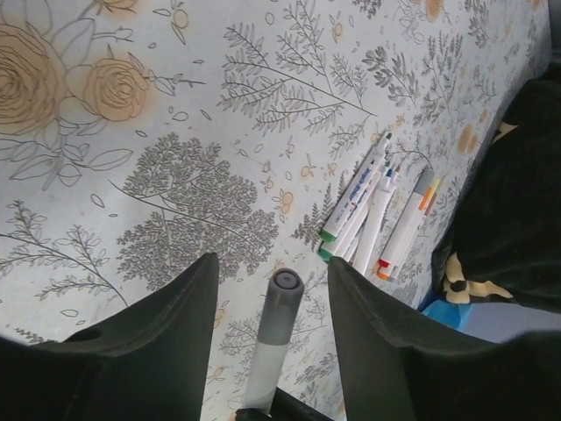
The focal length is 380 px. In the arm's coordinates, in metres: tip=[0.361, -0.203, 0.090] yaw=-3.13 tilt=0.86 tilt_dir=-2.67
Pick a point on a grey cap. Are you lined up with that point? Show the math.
Grey cap: pixel (285, 291)
Where the gripper would land if lowered straight down: (163, 195)
Offset right in the picture ≈ -0.014 m (measured parallel to the ground, though from here the point appears right of the landing spot)
Offset up in the picture ≈ 0.006 m (measured parallel to the ground, though from here the point appears below the landing spot)
Picture right, in the arm's axes = (cos(yaw), sin(yaw)) = (cos(-3.13), sin(-3.13)) = (-1.000, -0.012)
Picture up, in the arm's axes = (-sin(yaw), cos(yaw)) = (0.012, -1.000)
Move = offset right × picture right + offset up × picture up = -0.014 × (-1.000, -0.012) + 0.006 × (0.012, -1.000) = (0.014, -0.006) m
New position = tip + move = (0.361, -0.203) + (0.014, -0.006) = (0.375, -0.209) m
Distance to move = √(0.014² + (-0.006)²) = 0.015 m
Lined up (within 0.02 m)? 0.015 < 0.02, so yes
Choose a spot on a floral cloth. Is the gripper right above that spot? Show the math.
Floral cloth: pixel (143, 133)
Where the gripper would land if lowered straight down: (163, 195)
Offset right in the picture ≈ -0.005 m
Offset up in the picture ≈ 0.035 m
Picture right, in the arm's axes = (cos(yaw), sin(yaw)) = (cos(-3.13), sin(-3.13)) = (-1.000, -0.012)
Picture up, in the arm's axes = (-sin(yaw), cos(yaw)) = (0.012, -1.000)
Move = offset right × picture right + offset up × picture up = -0.005 × (-1.000, -0.012) + 0.035 × (0.012, -1.000) = (0.005, -0.035) m
New position = tip + move = (0.361, -0.203) + (0.005, -0.035) = (0.366, -0.238) m
Distance to move = √(0.005² + (-0.035)²) = 0.035 m
Lined up (within 0.02 m)? 0.035 ≥ 0.02, so no
